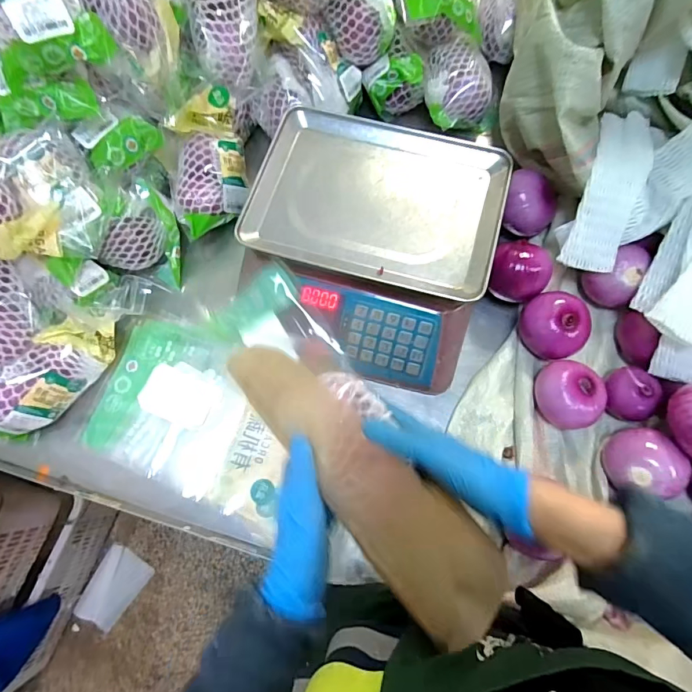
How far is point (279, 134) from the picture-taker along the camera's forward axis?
2.008 ft

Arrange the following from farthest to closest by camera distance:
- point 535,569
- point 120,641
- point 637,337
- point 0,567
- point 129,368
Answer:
point 120,641
point 0,567
point 129,368
point 637,337
point 535,569

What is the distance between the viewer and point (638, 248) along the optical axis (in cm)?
57.5

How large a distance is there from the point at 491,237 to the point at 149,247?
19.32 inches

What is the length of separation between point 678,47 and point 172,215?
0.728 metres

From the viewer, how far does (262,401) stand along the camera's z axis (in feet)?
1.488

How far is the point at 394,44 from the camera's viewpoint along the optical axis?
714 mm

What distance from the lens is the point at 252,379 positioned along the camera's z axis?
46.5cm

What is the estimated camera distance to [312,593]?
334 millimetres

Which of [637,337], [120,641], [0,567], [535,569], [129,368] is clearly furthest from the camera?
[120,641]

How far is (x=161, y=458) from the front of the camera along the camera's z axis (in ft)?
1.927

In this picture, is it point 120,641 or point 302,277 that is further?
point 120,641

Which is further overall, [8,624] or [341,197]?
[8,624]

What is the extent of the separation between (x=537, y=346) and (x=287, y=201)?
39.7 cm

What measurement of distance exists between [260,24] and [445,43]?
302mm

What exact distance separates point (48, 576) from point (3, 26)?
122.0cm

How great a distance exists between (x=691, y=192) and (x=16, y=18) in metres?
0.820

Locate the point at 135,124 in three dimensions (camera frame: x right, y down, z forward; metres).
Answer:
(-0.298, -0.313, 0.601)

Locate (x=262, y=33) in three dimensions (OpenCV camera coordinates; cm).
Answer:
(-13.2, -49.4, 67.3)

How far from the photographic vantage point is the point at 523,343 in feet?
1.961

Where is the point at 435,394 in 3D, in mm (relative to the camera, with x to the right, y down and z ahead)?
(124, 67, 590)

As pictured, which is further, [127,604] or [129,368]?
[127,604]

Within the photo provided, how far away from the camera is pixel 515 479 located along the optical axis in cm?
33.0
